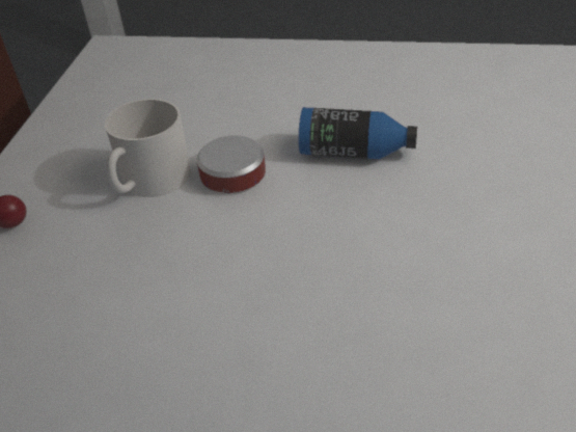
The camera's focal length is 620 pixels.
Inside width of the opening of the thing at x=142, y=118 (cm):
8 cm
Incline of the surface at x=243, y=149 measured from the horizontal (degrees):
0°
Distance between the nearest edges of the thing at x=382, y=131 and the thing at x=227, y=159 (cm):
5 cm
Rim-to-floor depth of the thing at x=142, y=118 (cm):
8 cm
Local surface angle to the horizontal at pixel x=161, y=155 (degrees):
89°
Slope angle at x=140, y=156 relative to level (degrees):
89°
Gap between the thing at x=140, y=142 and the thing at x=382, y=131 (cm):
14 cm
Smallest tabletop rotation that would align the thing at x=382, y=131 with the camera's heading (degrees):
77°
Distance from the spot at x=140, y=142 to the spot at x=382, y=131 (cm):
29 cm
